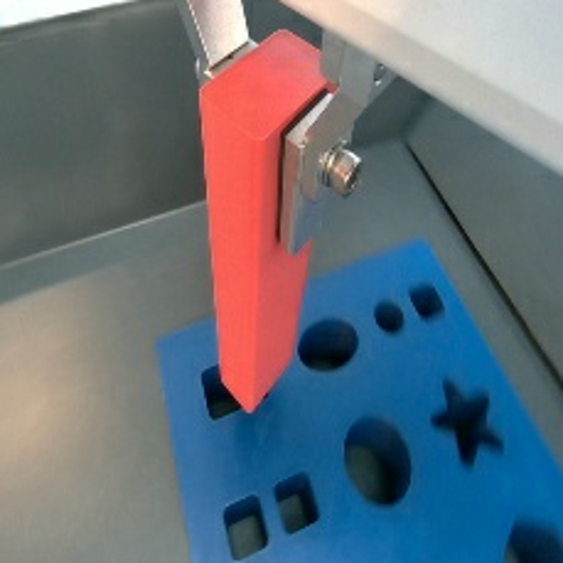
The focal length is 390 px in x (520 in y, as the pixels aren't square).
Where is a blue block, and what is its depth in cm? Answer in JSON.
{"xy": [394, 451], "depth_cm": 26.1}
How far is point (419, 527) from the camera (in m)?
0.23
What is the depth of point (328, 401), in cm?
26.0
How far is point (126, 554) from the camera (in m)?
0.26
